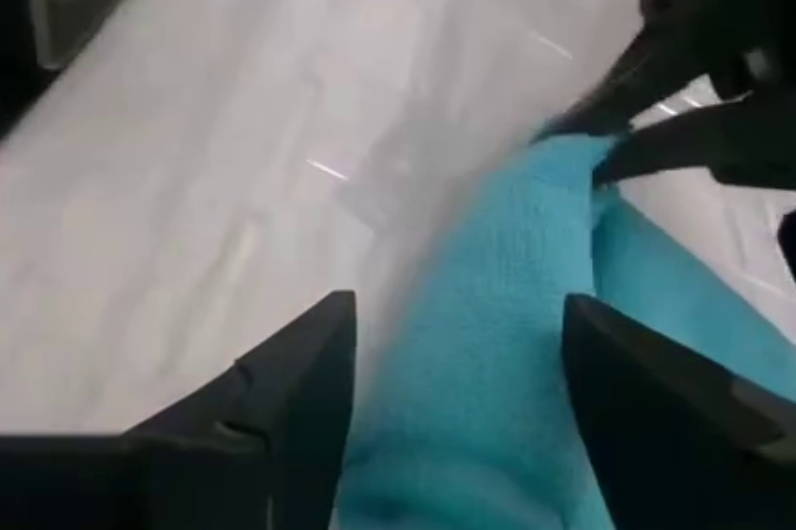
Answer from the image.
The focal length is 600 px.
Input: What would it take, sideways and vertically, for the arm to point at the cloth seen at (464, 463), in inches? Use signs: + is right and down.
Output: (0.0, 0.9)
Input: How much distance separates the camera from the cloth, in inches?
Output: 4.2
